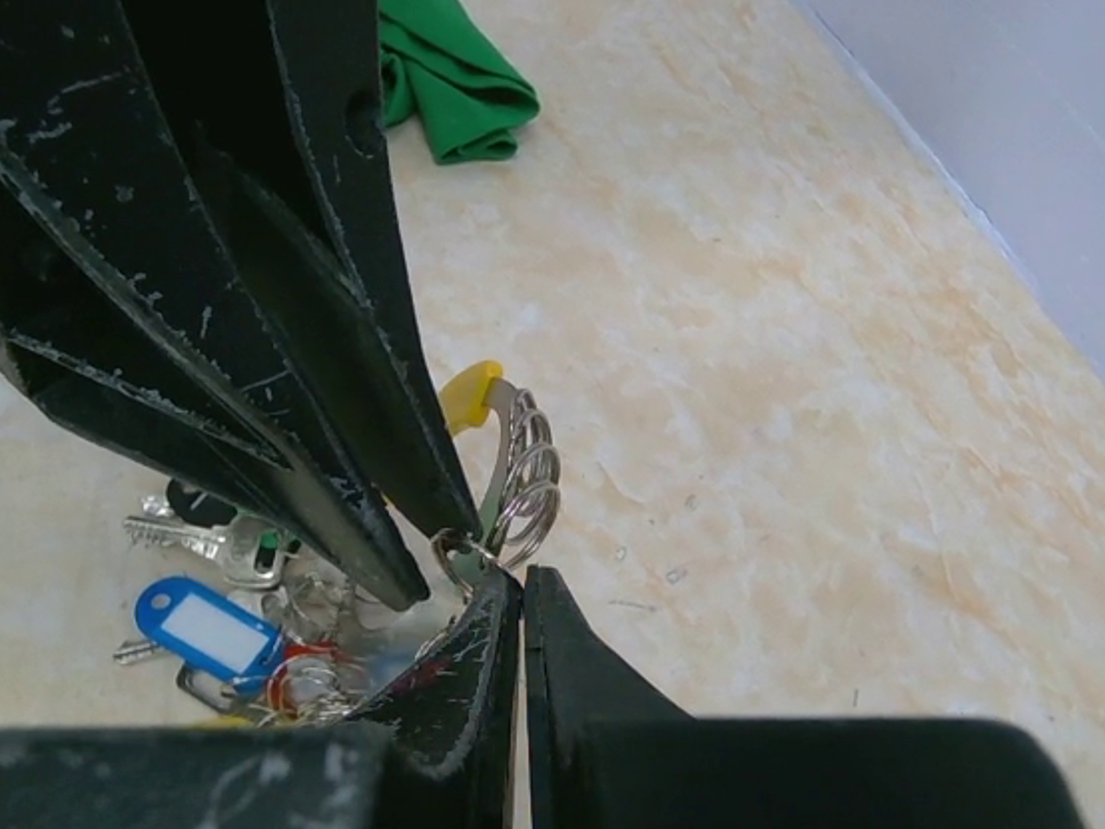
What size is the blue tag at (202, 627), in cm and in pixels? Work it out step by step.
Actual size ~ 4.7 cm
Edges: (144, 592), (272, 669)
Size in pixels = sqrt((272 - 144)**2 + (669 - 592)**2) = 149 px
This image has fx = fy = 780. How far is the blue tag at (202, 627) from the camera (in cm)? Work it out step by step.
Distance from the camera = focal length * actual size / size in pixels = 780 * 4.7 / 149 = 24.6 cm
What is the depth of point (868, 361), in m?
0.44
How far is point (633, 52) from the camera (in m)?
0.51
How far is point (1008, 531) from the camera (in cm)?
41.1
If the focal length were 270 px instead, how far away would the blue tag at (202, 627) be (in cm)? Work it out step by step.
Distance from the camera = focal length * actual size / size in pixels = 270 * 4.7 / 149 = 8.5 cm
